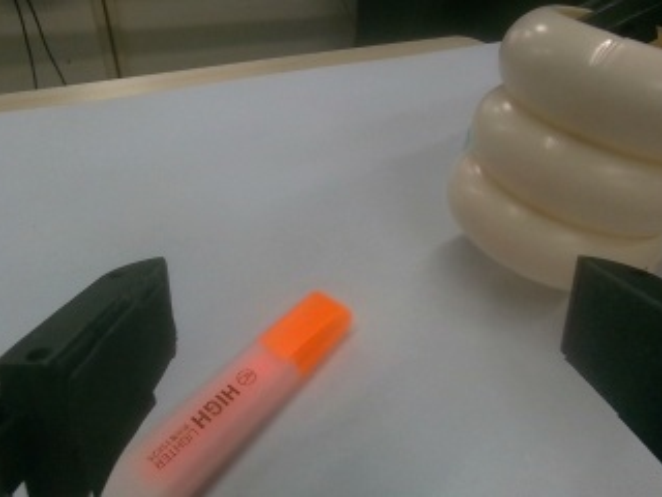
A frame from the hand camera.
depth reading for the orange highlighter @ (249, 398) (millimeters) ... 164
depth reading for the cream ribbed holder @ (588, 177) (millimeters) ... 166
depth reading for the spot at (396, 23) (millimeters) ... 1455
